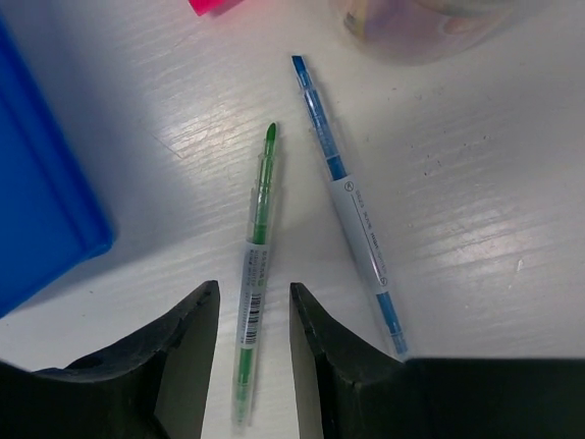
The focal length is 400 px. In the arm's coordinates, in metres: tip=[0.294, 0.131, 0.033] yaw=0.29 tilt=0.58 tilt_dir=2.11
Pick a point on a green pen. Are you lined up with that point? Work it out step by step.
Green pen: at (257, 256)
Spot straight below the gripper: (261, 273)
Offset right in the image ≈ -0.002 m
Offset up in the image ≈ 0.008 m
Image right, in the arm's axes = (cos(yaw), sin(yaw)) = (cos(0.29), sin(0.29)) = (0.958, 0.286)
Image up, in the arm's axes = (-sin(yaw), cos(yaw)) = (-0.286, 0.958)
Move = offset right * image right + offset up * image up = -0.002 * (0.958, 0.286) + 0.008 * (-0.286, 0.958) = (-0.004, 0.007) m
Target = tip + move = (0.294, 0.131) + (-0.004, 0.007) = (0.290, 0.138) m
Length of the move = sqrt((-0.004)^2 + 0.007^2) = 0.008 m
Lined up (within 0.02 m)? 0.008 < 0.02, so yes
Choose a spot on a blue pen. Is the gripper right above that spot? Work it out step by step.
Blue pen: at (351, 209)
Spot straight below the gripper: (261, 273)
Offset right in the image ≈ 0.035 m
Offset up in the image ≈ 0.029 m
Image right, in the arm's axes = (cos(yaw), sin(yaw)) = (cos(0.29), sin(0.29)) = (0.958, 0.286)
Image up, in the arm's axes = (-sin(yaw), cos(yaw)) = (-0.286, 0.958)
Move = offset right * image right + offset up * image up = 0.035 * (0.958, 0.286) + 0.029 * (-0.286, 0.958) = (0.025, 0.038) m
Target = tip + move = (0.294, 0.131) + (0.025, 0.038) = (0.319, 0.169) m
Length of the move = sqrt(0.025^2 + 0.038^2) = 0.045 m
Lined up (within 0.02 m)? 0.045 >= 0.02, so no
